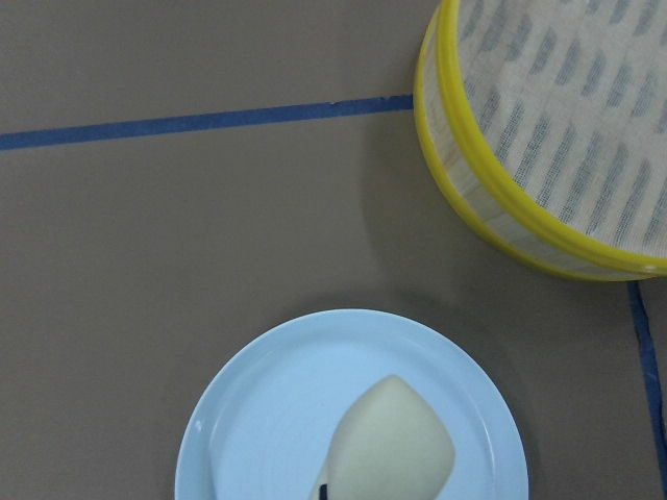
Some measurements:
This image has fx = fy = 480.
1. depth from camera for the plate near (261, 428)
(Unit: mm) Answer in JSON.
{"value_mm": 263}
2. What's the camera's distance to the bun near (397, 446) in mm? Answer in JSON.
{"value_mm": 156}
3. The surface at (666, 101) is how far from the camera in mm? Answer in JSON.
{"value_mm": 278}
